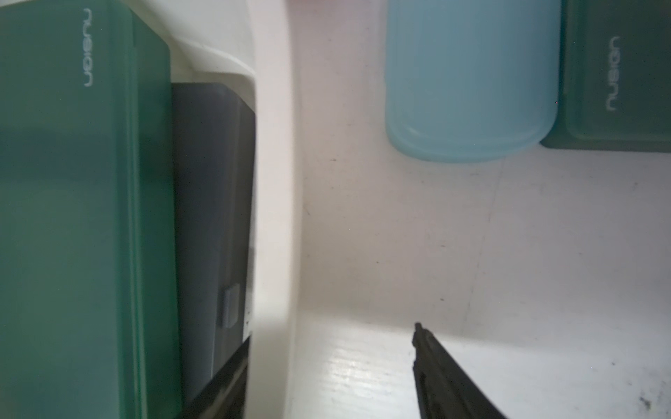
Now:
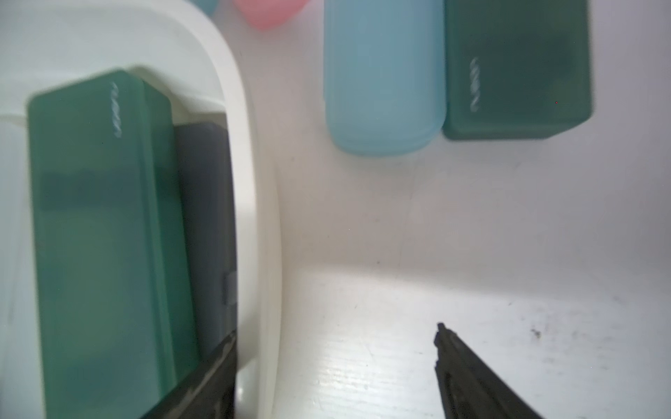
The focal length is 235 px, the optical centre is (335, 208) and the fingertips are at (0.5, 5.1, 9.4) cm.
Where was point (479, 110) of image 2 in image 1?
[616, 111]
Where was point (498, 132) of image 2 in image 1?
[637, 143]
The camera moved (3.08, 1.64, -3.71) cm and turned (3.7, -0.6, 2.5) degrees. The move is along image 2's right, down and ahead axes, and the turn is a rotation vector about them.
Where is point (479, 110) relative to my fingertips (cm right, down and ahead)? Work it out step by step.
Match in image 1: (616, 111)
Lens distortion: small
Without the rotation = (616, 111) rotated by (-3.7, 0.6, -2.5) degrees = (611, 115)
Shift in x = 611 - 479 = 132 px
Pixels from centre = 611 - 335 = 276 px
Depth = (focal length · move right - pixels from centre · move ahead) / shift = (235 · 3.08 - 276 · (-3.71)) / 132 = (723.8 - (-1023.96)) / 132 = 1747.76 / 132 = 13.2 cm
Right of the camera ≈ 8.1 cm
Down from the camera ≈ -5.2 cm
From the fingertips = (right, down, depth) - fingertips = (8.1, -5.2, 13.2) - (0.5, 5.1, 9.4) = (7.6, -10.3, 3.8) cm
Would closing now pinch that exact spot? no
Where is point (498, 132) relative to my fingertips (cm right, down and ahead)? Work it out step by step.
Match in image 1: (637, 143)
Lens distortion: small
Without the rotation = (637, 143) rotated by (-3.7, 0.6, -2.5) degrees = (635, 145)
Shift in x = 635 - 498 = 137 px
Pixels from centre = 635 - 335 = 300 px
Depth = (focal length · move right - pixels from centre · move ahead) / shift = (235 · 3.08 - 300 · (-3.71)) / 137 = (723.8 - (-1113)) / 137 = 1836.8 / 137 = 13.4 cm
Right of the camera ≈ 9.3 cm
Down from the camera ≈ -4.0 cm
From the fingertips = (right, down, depth) - fingertips = (9.3, -4.0, 13.4) - (0.5, 5.1, 9.4) = (8.8, -9.1, 4.0) cm
Would closing now pinch that exact spot? no
